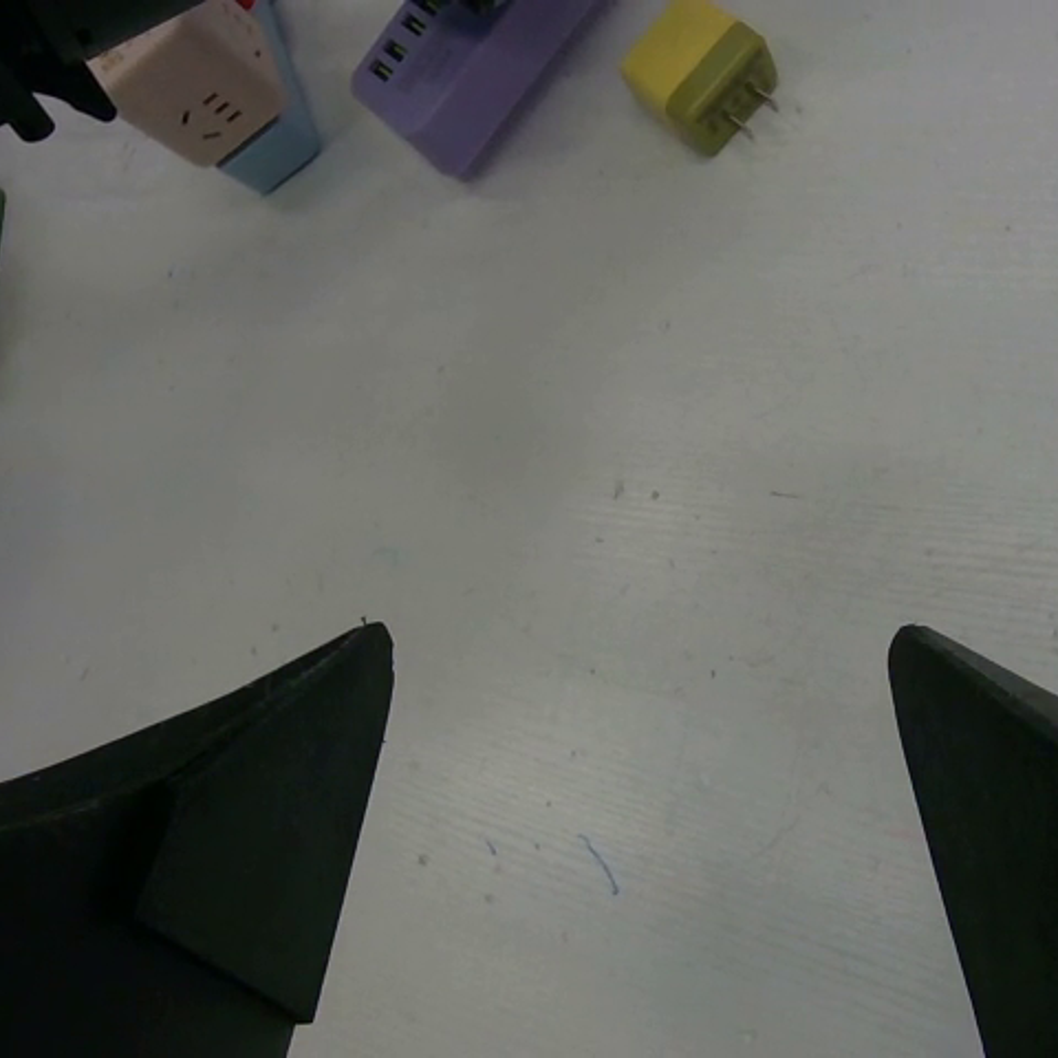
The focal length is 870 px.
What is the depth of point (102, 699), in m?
0.41
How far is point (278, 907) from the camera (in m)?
0.10
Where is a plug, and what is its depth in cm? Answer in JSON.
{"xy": [197, 82], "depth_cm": 35.7}
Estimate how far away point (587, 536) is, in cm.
32.5
